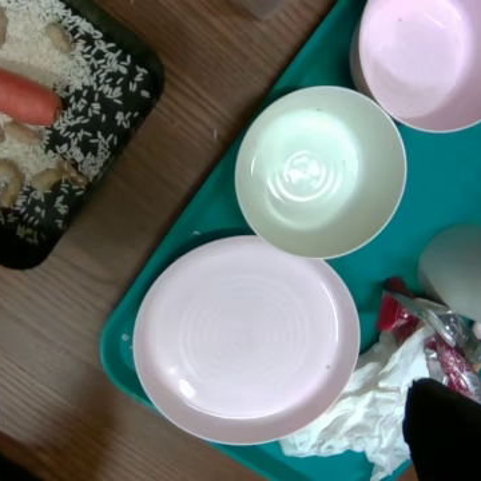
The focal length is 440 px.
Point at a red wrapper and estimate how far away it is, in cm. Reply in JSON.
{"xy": [440, 341], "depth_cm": 32.9}
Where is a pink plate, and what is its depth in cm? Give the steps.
Pixel: (246, 337)
Edge pixels: (141, 305), (347, 381)
Span in the image = sqrt((347 - 141)^2 + (381 - 305)^2) = 220 px
Real span: about 18.6 cm
Distance from the camera = focal length * real span / span in the image = 440 * 18.6 / 220 = 37.2 cm
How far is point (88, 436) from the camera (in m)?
0.40
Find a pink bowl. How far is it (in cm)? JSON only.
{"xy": [446, 54], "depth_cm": 32.7}
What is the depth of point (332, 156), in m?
0.34
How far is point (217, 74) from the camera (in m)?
0.33
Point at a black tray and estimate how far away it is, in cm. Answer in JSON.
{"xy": [120, 118], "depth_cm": 33.1}
